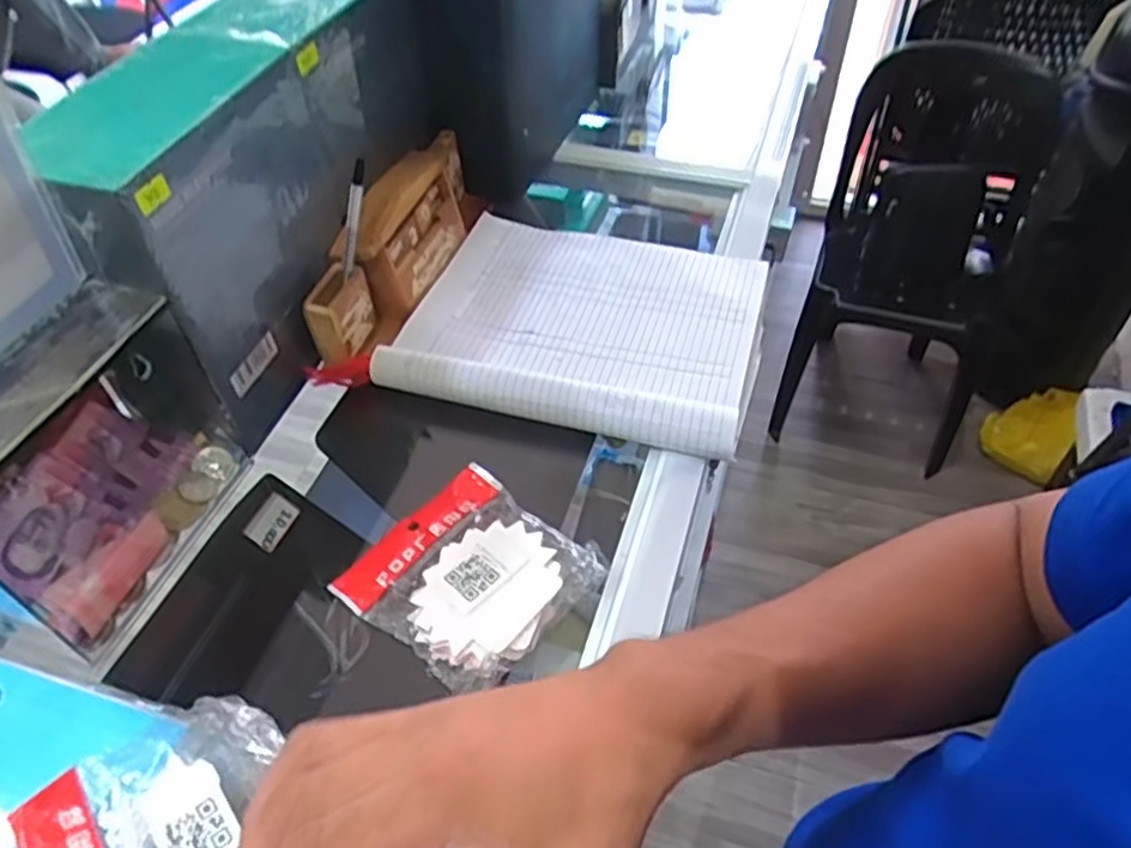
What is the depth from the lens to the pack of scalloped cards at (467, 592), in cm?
43.1
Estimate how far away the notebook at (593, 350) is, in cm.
56.6
